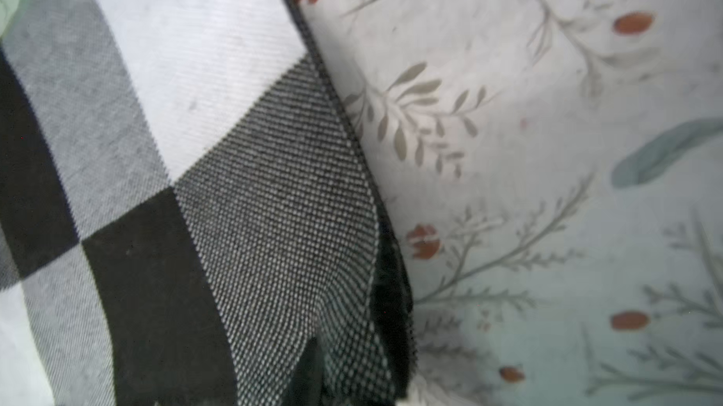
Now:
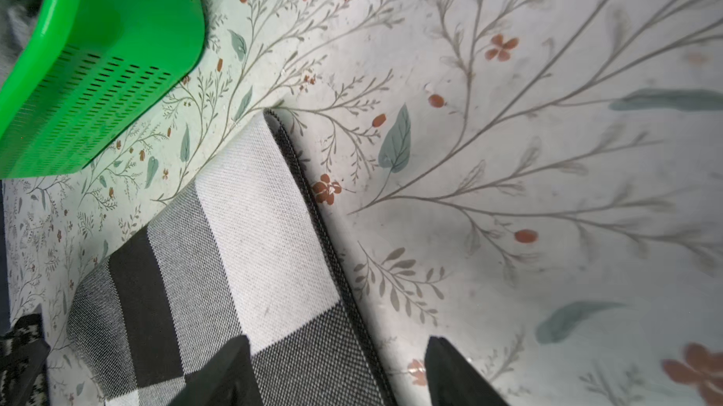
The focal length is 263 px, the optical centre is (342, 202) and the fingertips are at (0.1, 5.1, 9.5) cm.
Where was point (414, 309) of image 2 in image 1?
[428, 155]
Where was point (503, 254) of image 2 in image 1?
[587, 57]
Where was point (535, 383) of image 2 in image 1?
[593, 243]
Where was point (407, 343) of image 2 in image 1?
[410, 204]
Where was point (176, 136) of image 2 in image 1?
out of view
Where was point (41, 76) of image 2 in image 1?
out of view
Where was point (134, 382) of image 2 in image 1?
[15, 273]
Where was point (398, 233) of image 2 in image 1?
[419, 40]
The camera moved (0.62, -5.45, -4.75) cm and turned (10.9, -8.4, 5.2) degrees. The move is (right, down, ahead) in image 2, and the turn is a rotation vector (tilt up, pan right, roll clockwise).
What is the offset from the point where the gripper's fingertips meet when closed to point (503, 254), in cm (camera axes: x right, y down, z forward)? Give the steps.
Match in image 1: (587, 57)
Lens distortion: small
Corrected for the turn = (587, 57) rotated by (-10.9, 8.4, -5.2) degrees = (627, 76)
Parallax in y = 76 - 254 = -178 px
Pixels from centre = 76 - 202 = -126 px
Depth = (focal length · move down - pixels from centre · move ahead) / parallax = (263 · (-5.45) - (-126) · (-4.75)) / (-178) = (-1433.35 - 598.5) / (-178) = -2031.85 / (-178) = 11.4 cm
Right of the camera ≈ 7.0 cm
Down from the camera ≈ 2.1 cm
From the fingertips = (right, down, depth) - fingertips = (7.0, 2.1, 11.4) - (0.1, 5.1, 9.5) = (6.9, -3.0, 1.9) cm
Between the fingers? no
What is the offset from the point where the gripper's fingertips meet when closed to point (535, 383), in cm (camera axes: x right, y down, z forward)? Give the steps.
Match in image 1: (593, 243)
Lens distortion: small
Corrected for the turn = (593, 243) rotated by (-10.9, 8.4, -5.2) degrees = (701, 278)
Parallax in x = 701 - 535 = 166 px
Pixels from centre = 701 - 342 = 359 px
Depth = (focal length · move right - pixels from centre · move ahead) / parallax = (263 · 0.62 - 359 · (-4.75)) / 166 = (163.06 - (-1705.25)) / 166 = 1868.31 / 166 = 11.3 cm
Right of the camera ≈ 8.3 cm
Down from the camera ≈ 7.3 cm
From the fingertips = (right, down, depth) - fingertips = (8.3, 7.3, 11.3) - (0.1, 5.1, 9.5) = (8.2, 2.2, 1.8) cm
Between the fingers? no
